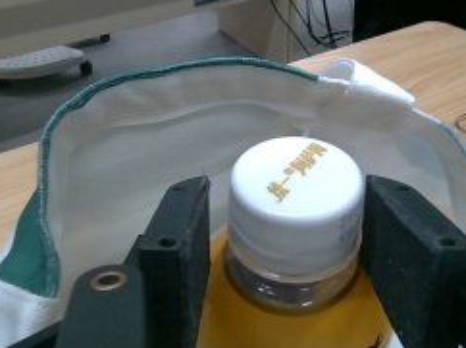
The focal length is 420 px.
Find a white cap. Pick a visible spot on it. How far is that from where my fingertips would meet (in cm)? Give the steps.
Where the fingertips would meet: pixel (278, 214), depth ≈ 11.4 cm
White cap: pixel (297, 181), depth ≈ 8.1 cm
Forward = object depth − fingertip depth = 8.1 − 11.4 = -3.3 cm
Right of the fingertips ≈ 0.1 cm
Down from the fingertips ≈ -0.8 cm
Distance = √(forward² + right² + down²) = √((-3.3)² + 0.1² + (-0.8)²) = 3.4 cm
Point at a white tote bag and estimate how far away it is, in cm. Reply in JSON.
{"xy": [158, 125], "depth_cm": 15.6}
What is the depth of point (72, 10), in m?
1.23
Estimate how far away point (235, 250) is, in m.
0.09
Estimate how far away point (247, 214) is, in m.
0.08
